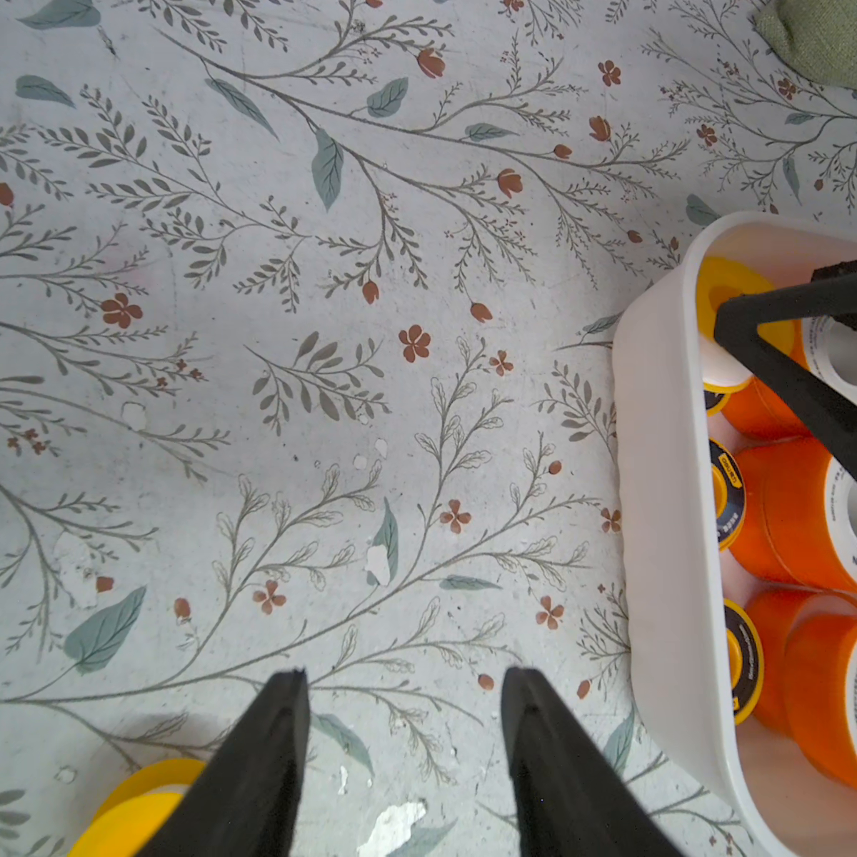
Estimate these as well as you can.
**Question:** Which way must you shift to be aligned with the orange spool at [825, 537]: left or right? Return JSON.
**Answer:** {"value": "right"}

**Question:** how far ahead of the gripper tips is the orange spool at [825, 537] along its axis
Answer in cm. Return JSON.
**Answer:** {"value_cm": 9.9}

